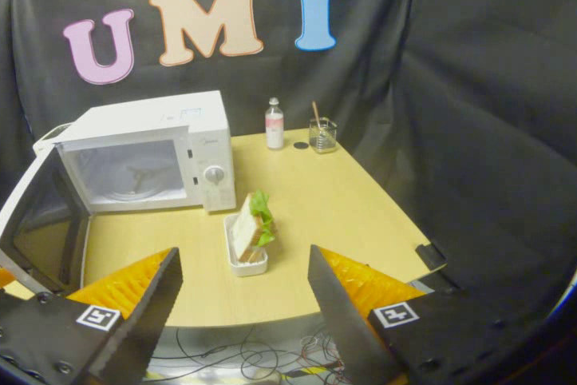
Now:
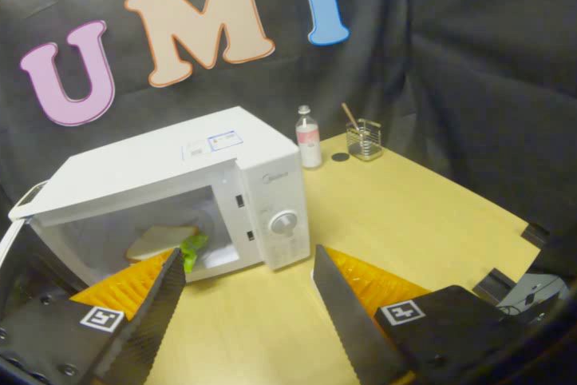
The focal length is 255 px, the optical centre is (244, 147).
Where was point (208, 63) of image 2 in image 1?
[207, 53]
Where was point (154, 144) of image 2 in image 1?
[149, 109]
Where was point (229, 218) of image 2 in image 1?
[182, 165]
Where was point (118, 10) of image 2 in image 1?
[144, 3]
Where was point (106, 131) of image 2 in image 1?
[122, 92]
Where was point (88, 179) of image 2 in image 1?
[98, 123]
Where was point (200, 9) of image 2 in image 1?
[207, 10]
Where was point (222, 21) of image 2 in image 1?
[223, 21]
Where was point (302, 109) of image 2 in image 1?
[272, 101]
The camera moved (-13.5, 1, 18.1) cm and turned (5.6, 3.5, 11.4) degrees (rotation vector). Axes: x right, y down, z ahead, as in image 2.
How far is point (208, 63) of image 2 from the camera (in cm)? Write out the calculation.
Match in image 1: (207, 53)
Lens distortion: too large to triangulate
Depth: about 64.2 cm
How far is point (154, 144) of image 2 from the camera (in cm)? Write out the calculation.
Match in image 1: (149, 109)
Lens distortion: too large to triangulate
Depth: about 43.5 cm
